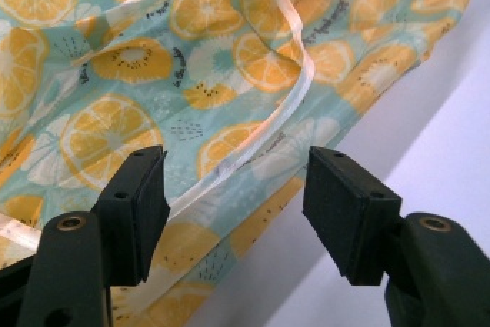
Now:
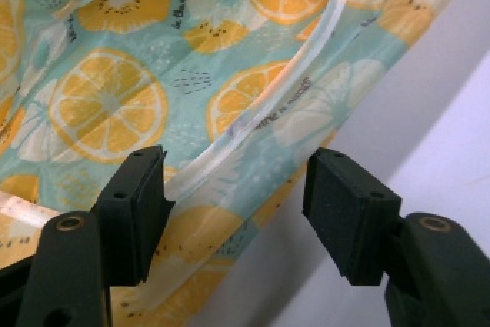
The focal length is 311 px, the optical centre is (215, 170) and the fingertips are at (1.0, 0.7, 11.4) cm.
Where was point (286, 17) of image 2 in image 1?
[268, 86]
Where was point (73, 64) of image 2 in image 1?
[86, 104]
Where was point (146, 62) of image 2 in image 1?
[149, 110]
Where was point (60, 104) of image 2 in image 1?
[71, 137]
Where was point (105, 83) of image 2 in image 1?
[112, 123]
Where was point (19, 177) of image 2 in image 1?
[25, 197]
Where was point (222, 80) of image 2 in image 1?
[212, 132]
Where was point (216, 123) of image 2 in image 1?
[205, 167]
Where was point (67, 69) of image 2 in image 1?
[80, 107]
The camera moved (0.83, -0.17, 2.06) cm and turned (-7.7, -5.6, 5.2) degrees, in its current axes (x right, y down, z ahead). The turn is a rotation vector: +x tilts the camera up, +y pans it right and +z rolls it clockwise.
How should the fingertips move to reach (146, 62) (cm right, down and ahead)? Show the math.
Same point in image 1: (149, 110)
Lens distortion: small
Corrected for the turn = (149, 110) rotated by (7.7, 5.6, -5.2) degrees = (171, 72)
Parallax in x = 171 - 146 = 25 px
Pixels from centre = 171 - 215 = -44 px
Depth = (focal length * move right - pixels from centre * move ahead) / parallax = (311 * 0.83 - (-44) * 2.06) / 25 = (258.13 - (-90.64)) / 25 = 348.77 / 25 = 14.0 cm
Right of the camera = (x - centre x) * depth / focal length = (146 - 215) * 14.0 / 311 = -3.1 cm
Down from the camera = (y - centre y) * depth / focal length = (62 - 170) * 14.0 / 311 = -4.9 cm
From the fingertips = (right, down, depth) - fingertips = (-3.1, -4.9, 14.0) - (1.0, 0.7, 11.4) = (-4.1, -5.6, 2.6) cm
Would closing now pinch that exact spot? no
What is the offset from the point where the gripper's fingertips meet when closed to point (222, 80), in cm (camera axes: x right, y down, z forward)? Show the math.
Same point in image 1: (212, 132)
Lens distortion: small
Corrected for the turn = (212, 132) rotated by (7.7, 5.6, -5.2) degrees = (237, 87)
Parallax in x = 237 - 222 = 15 px
Pixels from centre = 237 - 215 = 22 px
Depth = (focal length * move right - pixels from centre * move ahead) / parallax = (311 * 0.83 - 22 * 2.06) / 15 = (258.13 - 45.32) / 15 = 212.81 / 15 = 14.2 cm
Right of the camera = (x - centre x) * depth / focal length = (222 - 215) * 14.2 / 311 = 0.3 cm
Down from the camera = (y - centre y) * depth / focal length = (80 - 170) * 14.2 / 311 = -4.1 cm
From the fingertips = (right, down, depth) - fingertips = (0.3, -4.1, 14.2) - (1.0, 0.7, 11.4) = (-0.7, -4.8, 2.8) cm
Would closing now pinch that exact spot? no
